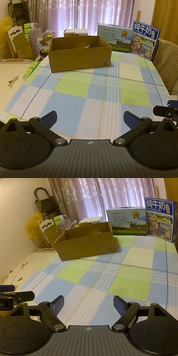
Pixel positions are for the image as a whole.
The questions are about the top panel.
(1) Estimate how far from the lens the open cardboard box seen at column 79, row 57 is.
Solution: It's roughly 50.4 centimetres from the lens.
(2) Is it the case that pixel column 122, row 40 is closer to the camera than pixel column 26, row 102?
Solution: nope
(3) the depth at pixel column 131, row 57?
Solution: That's 71.8 centimetres.
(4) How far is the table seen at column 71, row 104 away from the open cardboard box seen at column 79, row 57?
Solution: That's roughly 24.6 centimetres.
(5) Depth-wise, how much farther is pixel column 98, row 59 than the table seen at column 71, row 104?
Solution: My estimate is 14.7 centimetres.
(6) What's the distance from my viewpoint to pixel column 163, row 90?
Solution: Around 46.6 centimetres.
